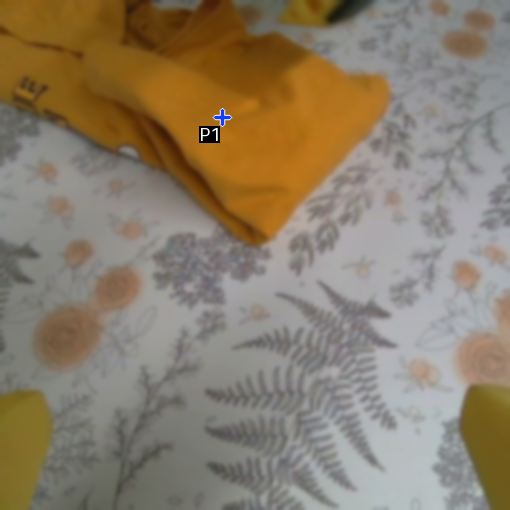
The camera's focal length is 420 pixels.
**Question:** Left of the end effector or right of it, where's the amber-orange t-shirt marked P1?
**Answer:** left

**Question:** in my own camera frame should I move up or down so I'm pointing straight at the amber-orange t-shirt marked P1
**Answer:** up

